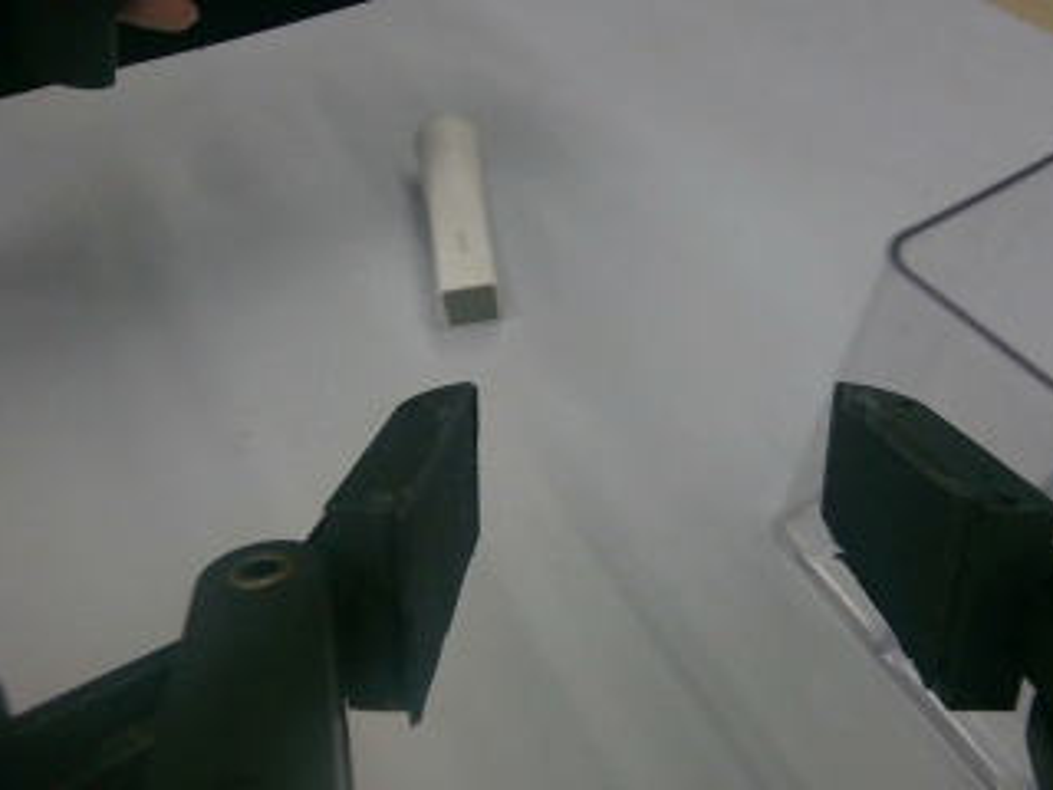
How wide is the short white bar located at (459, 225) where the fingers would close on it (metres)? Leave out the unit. 0.020
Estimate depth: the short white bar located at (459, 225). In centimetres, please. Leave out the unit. 25.1
